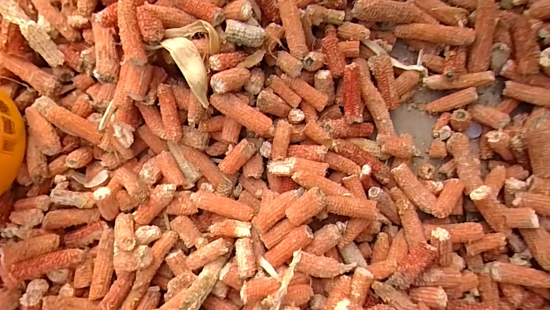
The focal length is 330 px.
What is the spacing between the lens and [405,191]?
1.741 feet

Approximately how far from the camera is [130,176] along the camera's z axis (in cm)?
55.1

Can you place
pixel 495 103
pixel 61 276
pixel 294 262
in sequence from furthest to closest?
1. pixel 495 103
2. pixel 61 276
3. pixel 294 262

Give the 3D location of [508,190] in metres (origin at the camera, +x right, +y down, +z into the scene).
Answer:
(0.369, 0.055, 0.513)

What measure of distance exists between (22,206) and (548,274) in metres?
0.843

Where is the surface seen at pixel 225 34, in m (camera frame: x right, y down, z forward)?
(-0.076, -0.186, 0.503)

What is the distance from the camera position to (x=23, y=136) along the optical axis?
1.829 feet

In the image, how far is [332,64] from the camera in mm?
558

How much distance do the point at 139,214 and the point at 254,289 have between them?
23.6cm

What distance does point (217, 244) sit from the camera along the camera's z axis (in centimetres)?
51.0

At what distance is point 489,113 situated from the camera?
545 millimetres

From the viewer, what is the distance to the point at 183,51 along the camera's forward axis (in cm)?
46.2

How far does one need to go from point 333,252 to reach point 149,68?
16.02 inches

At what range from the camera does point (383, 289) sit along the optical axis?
1.593 ft

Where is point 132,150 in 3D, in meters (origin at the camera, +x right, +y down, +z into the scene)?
(-0.260, -0.007, 0.594)

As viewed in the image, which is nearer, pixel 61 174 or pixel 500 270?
pixel 500 270

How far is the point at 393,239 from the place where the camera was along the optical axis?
54.5 cm

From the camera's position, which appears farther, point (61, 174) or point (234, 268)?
point (61, 174)

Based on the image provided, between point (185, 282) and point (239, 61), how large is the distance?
364mm

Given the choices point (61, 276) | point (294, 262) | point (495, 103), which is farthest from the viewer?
point (495, 103)

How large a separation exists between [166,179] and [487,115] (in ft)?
1.827

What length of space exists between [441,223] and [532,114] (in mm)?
234

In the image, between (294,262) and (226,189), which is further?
(226,189)
